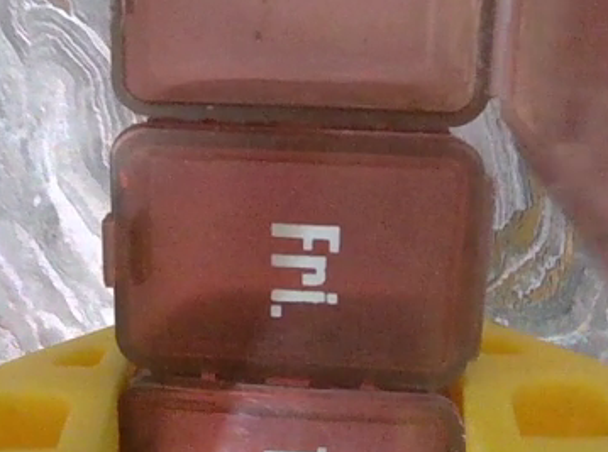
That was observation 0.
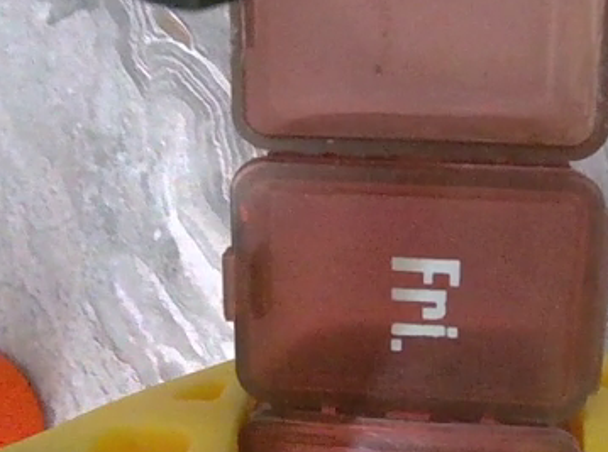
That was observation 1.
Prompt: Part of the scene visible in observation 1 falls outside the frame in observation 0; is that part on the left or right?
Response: left

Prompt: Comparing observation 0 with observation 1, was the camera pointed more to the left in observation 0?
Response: no

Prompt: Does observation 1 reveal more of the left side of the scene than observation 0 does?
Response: yes

